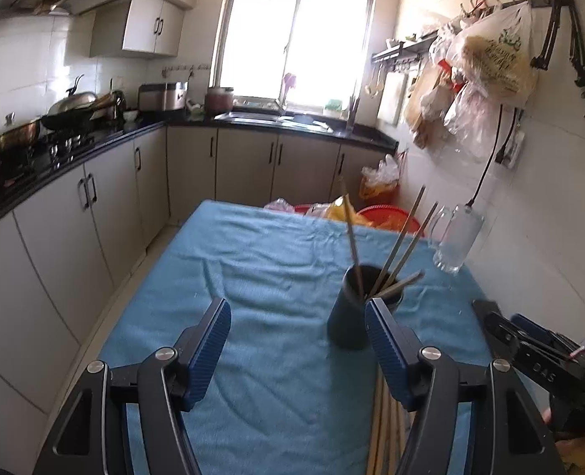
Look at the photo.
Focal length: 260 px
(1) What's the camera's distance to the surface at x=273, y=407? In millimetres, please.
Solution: 246
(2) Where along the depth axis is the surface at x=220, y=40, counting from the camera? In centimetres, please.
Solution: 151
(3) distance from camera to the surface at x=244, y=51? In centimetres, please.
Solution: 162
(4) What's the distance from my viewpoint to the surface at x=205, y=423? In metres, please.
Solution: 0.21
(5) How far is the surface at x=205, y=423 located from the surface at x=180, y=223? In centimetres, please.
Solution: 172
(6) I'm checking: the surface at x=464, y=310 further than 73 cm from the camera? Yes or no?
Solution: no
